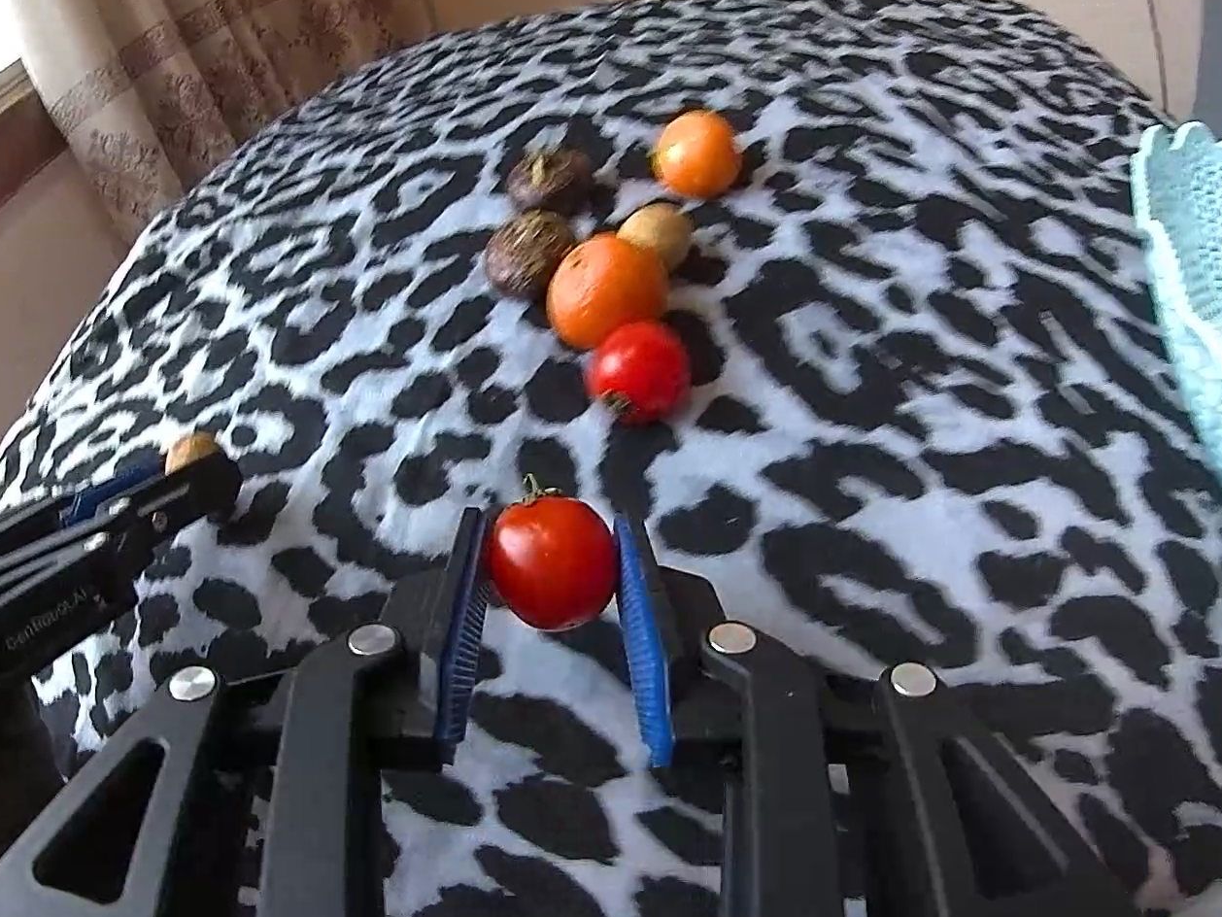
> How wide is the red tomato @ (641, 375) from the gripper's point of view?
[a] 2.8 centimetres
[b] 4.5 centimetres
[a] 2.8 centimetres
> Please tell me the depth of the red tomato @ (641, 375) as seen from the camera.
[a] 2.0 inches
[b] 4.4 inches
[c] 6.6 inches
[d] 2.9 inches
[c] 6.6 inches
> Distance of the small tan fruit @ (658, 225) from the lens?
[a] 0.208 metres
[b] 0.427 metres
[a] 0.208 metres
